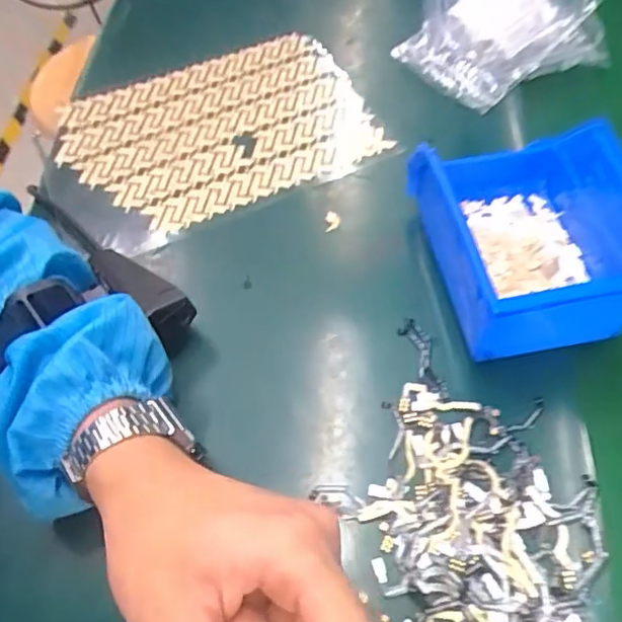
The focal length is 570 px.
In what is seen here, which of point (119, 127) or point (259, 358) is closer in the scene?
point (259, 358)

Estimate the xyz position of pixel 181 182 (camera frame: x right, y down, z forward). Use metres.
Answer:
(-0.094, -0.094, 0.418)

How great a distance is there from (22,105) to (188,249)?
1401 mm

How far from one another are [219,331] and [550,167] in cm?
24.4

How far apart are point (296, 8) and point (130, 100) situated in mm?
224

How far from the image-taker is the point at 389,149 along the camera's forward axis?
433 mm

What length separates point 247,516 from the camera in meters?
0.209

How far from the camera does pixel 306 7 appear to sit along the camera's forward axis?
588 millimetres

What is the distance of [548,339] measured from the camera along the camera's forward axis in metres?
0.319

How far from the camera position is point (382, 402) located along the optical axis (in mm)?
320

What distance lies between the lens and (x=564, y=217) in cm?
37.8

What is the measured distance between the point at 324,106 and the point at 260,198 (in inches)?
4.01

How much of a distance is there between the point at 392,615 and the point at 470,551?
4.7 centimetres

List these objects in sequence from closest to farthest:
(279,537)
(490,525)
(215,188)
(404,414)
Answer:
(279,537) → (490,525) → (404,414) → (215,188)

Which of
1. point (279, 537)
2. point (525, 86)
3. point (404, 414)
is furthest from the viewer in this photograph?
point (525, 86)

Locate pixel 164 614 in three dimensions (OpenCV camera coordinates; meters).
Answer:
(-0.052, 0.107, 0.202)

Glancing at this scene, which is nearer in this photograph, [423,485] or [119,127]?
[423,485]

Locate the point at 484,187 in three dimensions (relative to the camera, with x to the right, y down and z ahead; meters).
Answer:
(0.116, -0.082, 0.381)

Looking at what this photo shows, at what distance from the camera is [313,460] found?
310 millimetres

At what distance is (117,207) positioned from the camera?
412 mm

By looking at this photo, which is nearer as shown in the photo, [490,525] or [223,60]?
[490,525]

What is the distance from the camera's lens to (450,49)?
0.461m

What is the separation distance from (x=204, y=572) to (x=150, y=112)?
36.9cm
